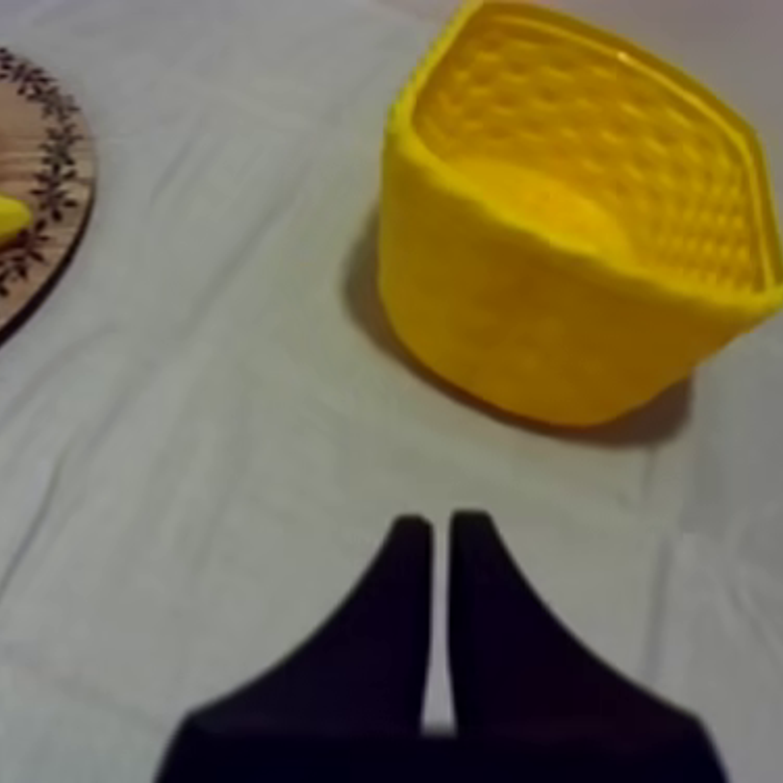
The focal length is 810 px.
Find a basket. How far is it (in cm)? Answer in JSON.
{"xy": [584, 265], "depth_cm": 28.4}
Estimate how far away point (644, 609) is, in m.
0.329
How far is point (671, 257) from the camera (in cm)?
44.0
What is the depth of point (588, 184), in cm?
48.2
